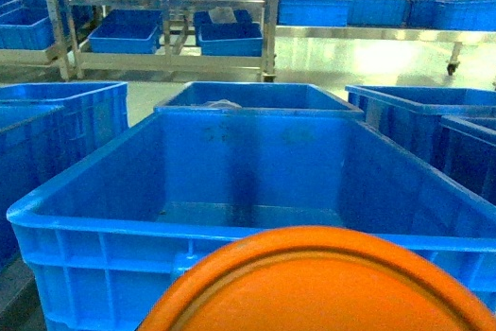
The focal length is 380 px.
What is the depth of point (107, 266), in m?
0.229
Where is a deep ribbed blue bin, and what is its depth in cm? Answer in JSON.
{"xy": [337, 178], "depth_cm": 62.3}
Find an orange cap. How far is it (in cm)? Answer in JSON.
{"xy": [297, 322], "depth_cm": 8.4}
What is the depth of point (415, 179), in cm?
36.1
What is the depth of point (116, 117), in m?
0.976
